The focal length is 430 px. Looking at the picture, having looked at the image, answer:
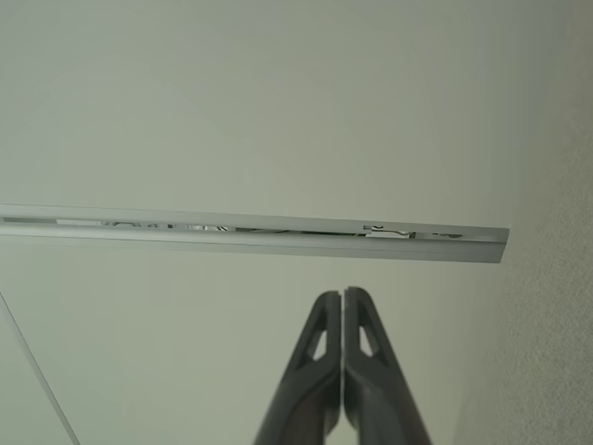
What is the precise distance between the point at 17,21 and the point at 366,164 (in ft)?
1.772

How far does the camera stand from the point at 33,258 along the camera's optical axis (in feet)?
2.688

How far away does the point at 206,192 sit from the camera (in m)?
0.751

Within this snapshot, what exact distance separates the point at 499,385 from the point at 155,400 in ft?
2.711

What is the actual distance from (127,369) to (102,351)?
0.217 ft

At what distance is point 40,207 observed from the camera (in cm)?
79.8

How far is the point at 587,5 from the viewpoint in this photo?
275 millimetres

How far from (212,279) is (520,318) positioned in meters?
0.607

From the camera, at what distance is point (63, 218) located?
0.811 metres

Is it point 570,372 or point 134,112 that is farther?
point 134,112

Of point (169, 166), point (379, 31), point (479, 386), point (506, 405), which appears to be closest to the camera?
point (506, 405)

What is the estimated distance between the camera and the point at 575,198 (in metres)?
0.260

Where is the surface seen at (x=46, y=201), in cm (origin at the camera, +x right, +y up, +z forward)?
(-43.0, 3.4, 78.9)

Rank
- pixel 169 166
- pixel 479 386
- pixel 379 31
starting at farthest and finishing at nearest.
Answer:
pixel 169 166 → pixel 379 31 → pixel 479 386

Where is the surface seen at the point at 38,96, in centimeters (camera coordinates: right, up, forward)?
(-38.8, 18.8, 70.3)

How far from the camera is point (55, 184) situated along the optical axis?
2.516 feet

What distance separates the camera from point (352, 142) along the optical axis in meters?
0.686

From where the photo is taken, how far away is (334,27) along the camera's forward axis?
24.13 inches

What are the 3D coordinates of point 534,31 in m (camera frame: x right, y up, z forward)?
(0.327, 0.263, 0.581)

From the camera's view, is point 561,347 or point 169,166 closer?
point 561,347

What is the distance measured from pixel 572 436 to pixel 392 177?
51.6 centimetres

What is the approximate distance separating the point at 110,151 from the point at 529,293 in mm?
646
